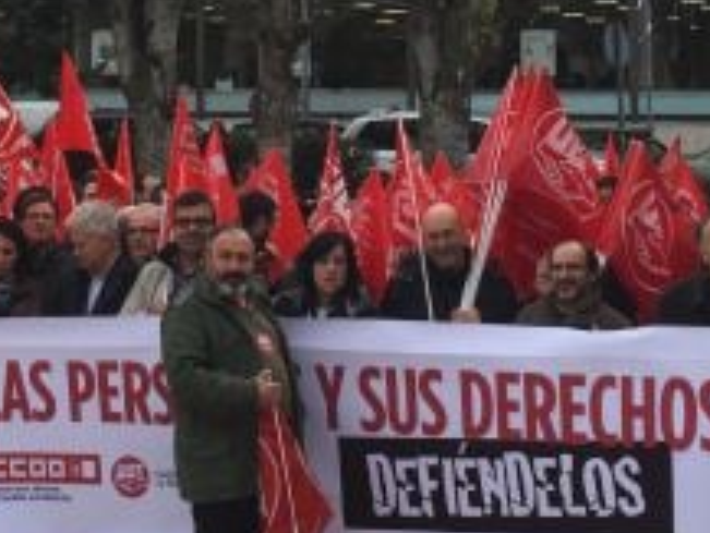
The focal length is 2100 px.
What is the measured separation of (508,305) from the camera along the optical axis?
815 cm

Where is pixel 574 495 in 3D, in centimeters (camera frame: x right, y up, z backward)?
(74, -77, -710)

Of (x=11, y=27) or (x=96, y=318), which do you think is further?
(x=11, y=27)

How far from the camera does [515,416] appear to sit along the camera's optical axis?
7142 mm

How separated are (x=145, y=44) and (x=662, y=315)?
22.0 m

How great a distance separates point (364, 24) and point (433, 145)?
2216 centimetres

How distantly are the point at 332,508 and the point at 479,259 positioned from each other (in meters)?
1.08

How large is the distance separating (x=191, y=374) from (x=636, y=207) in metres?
3.43

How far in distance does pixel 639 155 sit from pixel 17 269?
9.44ft

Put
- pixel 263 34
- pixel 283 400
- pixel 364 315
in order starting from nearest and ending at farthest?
1. pixel 283 400
2. pixel 364 315
3. pixel 263 34

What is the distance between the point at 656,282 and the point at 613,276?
0.27 metres

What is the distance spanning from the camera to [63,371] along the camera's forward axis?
25.9 feet

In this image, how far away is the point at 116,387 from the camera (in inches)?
309

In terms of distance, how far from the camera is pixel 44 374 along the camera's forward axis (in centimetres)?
794

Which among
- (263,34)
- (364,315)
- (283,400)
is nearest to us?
(283,400)

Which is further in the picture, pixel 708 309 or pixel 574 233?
pixel 574 233

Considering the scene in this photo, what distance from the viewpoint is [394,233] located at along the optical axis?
10.5 meters

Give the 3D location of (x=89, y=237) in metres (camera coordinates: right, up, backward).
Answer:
(-1.05, 0.12, -8.25)

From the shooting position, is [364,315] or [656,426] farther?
[364,315]

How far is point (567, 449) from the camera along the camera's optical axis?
710 centimetres

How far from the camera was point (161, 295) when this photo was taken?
8.06 meters

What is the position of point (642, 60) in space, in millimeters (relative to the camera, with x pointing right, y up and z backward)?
(4384, 3145, -32537)

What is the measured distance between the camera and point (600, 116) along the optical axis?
45625 mm
